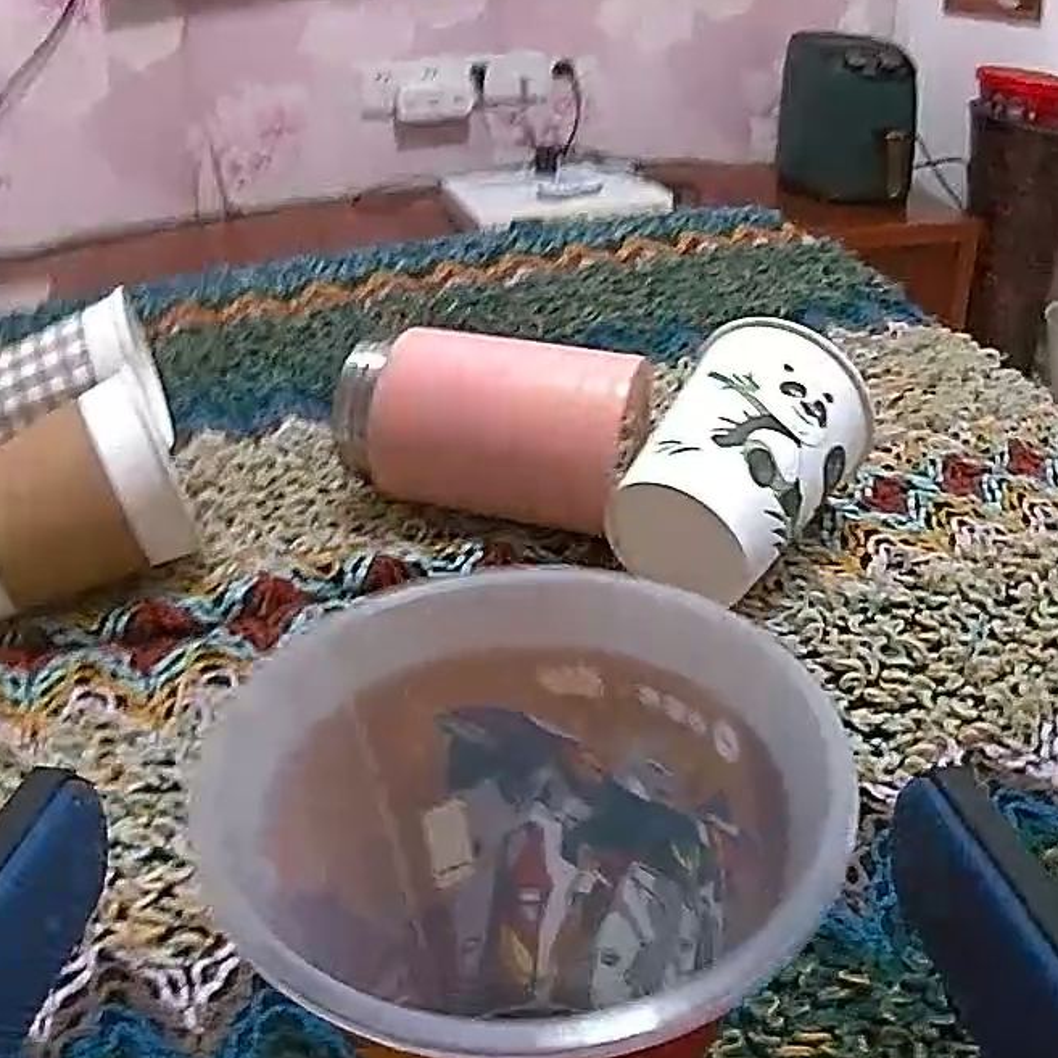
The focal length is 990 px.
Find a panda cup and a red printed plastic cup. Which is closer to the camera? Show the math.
Panda cup: at (744, 456), depth ≈ 29.5 cm
Red printed plastic cup: at (527, 875), depth ≈ 18.9 cm
Comparison: 18.9 < 29.5
Closer: red printed plastic cup
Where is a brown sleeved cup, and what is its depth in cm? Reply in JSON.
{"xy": [68, 512], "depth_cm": 29.9}
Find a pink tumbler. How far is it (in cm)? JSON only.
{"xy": [503, 424], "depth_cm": 32.7}
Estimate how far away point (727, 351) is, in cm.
32.8
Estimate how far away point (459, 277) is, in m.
0.567
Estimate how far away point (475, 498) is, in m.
0.341
